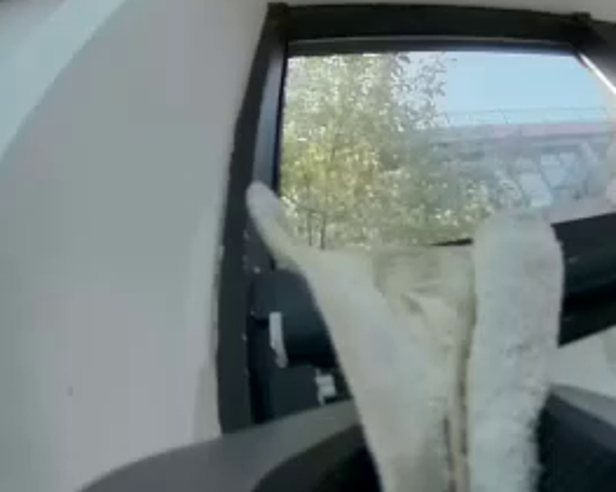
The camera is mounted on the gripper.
The distance from the camera to the folded white cloth near (504, 345) comes out to 0.085 metres.
The spot at (265, 434) is at a depth of 0.082 metres.
Going straight from the spot at (265, 434) to the folded white cloth near (504, 345) covers 0.065 metres.
The camera sees the spot at (296, 315) at a depth of 0.328 metres.
The estimated depth of the spot at (214, 472) from the camera is 0.069 metres.
Looking through the camera, the spot at (469, 383) is about 0.088 metres away.
